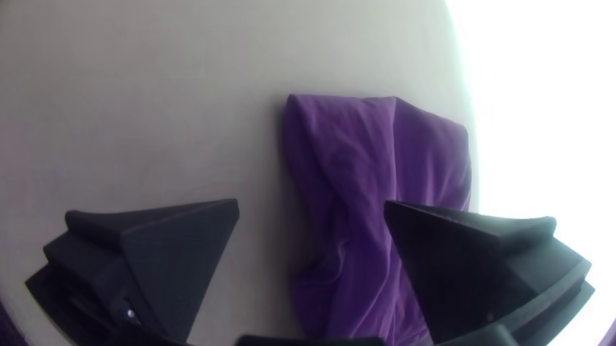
- Measure the straight-line distance from the spot at 365,264 to the spot at 423,170. I need it in mm.
- Going straight from the spot at 365,264 to the spot at 423,170 covers 100 mm.
- Is it the spot at 442,175 or the spot at 203,282 that's closer to the camera?
- Of the spot at 442,175 and the spot at 203,282, the shallower in depth is the spot at 203,282.
- The spot at 305,270 closer than the spot at 232,100?
- no
- I want to know how far the spot at 442,175 is from the spot at 232,100. I need it in mm.
- Taking depth into account, the spot at 442,175 and the spot at 232,100 are 194 mm apart.
- Which is closest to the camera between the spot at 365,264 and the spot at 423,170?
- Depth-wise, of the spot at 365,264 and the spot at 423,170, the nearer is the spot at 365,264.
- How far apart, point to point, are the spot at 265,299 and the spot at 305,270? I need it in mm.
- The straight-line distance between the spot at 265,299 and the spot at 305,270 is 40 mm.
- Need depth of the spot at 265,299 from the camera. I need it in mm.
- The spot at 265,299 lies at roughly 158 mm from the camera.
